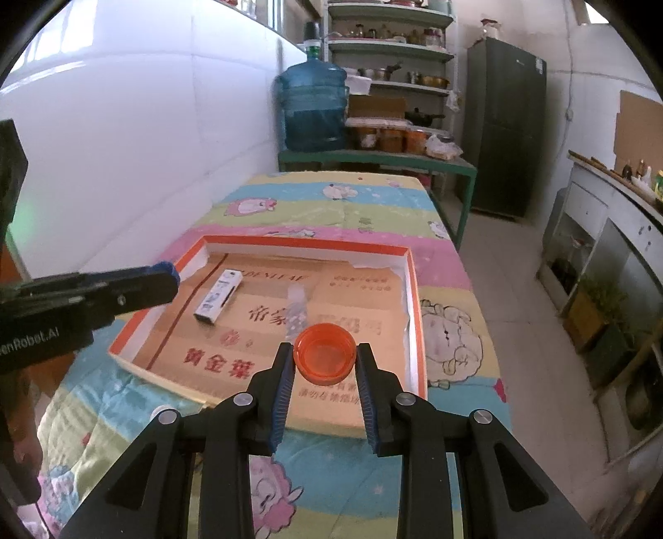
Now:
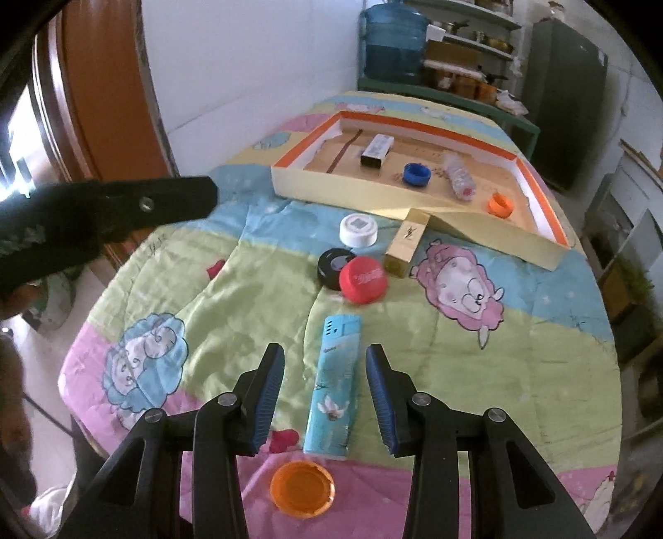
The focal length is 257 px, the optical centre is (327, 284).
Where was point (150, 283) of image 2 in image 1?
[56, 440]
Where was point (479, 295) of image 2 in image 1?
[268, 496]
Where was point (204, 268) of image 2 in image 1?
[81, 439]
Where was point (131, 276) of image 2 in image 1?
[47, 429]
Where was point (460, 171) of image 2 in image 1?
[295, 319]
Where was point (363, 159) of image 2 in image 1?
[197, 316]
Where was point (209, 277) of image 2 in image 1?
[83, 446]
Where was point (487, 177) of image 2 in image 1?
[355, 299]
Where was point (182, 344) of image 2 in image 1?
[76, 491]
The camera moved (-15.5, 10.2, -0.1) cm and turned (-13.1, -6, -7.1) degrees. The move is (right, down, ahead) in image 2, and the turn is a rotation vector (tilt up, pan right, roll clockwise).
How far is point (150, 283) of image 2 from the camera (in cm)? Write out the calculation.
In image 1: (56, 440)
Lens distortion: too large to triangulate
Estimated depth: about 17.4 cm
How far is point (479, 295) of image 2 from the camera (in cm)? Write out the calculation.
In image 1: (268, 496)
Lens distortion: too large to triangulate
Estimated depth: about 16.6 cm
